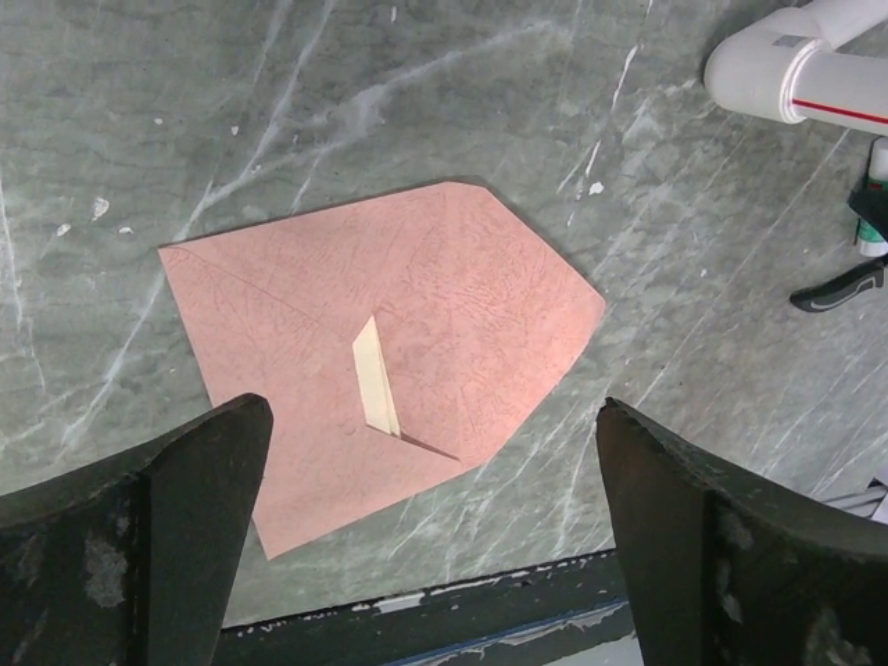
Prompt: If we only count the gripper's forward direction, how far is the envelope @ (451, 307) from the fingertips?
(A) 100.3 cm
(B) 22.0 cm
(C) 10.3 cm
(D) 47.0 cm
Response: (C) 10.3 cm

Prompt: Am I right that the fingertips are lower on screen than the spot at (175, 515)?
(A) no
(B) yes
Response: (A) no

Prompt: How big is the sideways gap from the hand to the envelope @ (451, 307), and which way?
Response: Right: 0.4 cm

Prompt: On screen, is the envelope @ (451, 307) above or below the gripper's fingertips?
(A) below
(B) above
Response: (B) above

